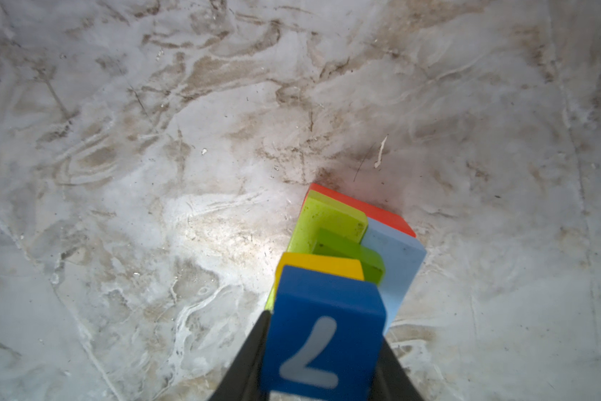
Prompt: Which sideways direction should the gripper take to stay clear of the yellow block at pixel <342, 267>?
Response: Left.

Prompt: Looking at the photo, should the gripper move up or down to increase its distance from the yellow block at pixel <342, 267>?
Response: Down.

Prompt: Going by the picture alone, is the dark blue block at pixel <323, 344> up or down from the yellow block at pixel <342, 267>? One word.
Response: Down.

